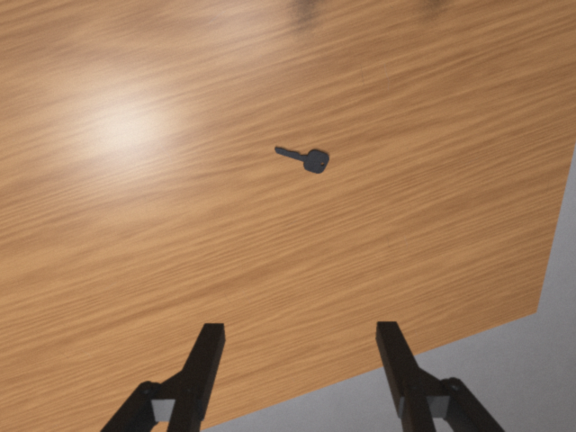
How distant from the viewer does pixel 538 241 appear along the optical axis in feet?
1.64

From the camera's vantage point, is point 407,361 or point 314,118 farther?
point 314,118

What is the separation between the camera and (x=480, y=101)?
0.36 metres

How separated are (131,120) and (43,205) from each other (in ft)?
0.39

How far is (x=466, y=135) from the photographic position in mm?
378

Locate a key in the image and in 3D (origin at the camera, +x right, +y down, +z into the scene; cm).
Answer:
(308,159), at (2.0, -5.5, 35.9)

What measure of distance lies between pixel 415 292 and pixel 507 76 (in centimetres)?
29.9

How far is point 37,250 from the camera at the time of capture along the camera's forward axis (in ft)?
1.21

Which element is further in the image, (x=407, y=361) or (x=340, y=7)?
(x=340, y=7)

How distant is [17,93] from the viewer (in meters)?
0.29

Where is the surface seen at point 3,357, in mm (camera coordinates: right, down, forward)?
(-331, 166, 445)

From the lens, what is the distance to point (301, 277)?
457 millimetres

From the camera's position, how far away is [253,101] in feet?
1.05

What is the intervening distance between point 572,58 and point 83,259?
527mm

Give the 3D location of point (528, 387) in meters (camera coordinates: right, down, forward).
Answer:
(1.538, 1.095, 2.281)

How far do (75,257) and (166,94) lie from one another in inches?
7.82

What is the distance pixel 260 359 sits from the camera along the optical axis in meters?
0.54
